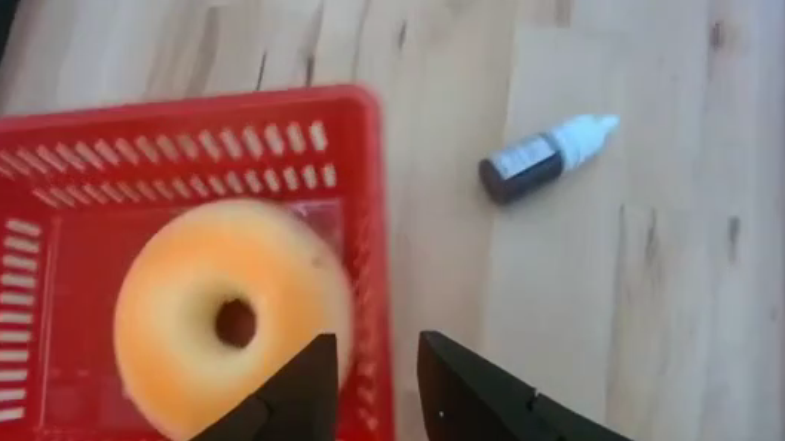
Pulling the orange doughnut to centre it in the picture: is the trailing edge its right or left side?
left
From the camera's own point of view, is the orange doughnut toward its right or left?
left
